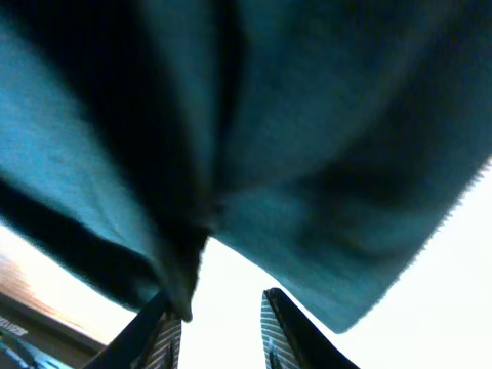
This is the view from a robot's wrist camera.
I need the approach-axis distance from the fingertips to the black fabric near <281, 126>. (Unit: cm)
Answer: Moving straight along its axis, the tool tip reaches the level of the black fabric near <281, 126> after 3.4 cm.
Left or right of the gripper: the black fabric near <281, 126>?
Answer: To reach the black fabric near <281, 126>, the hand has to go right.
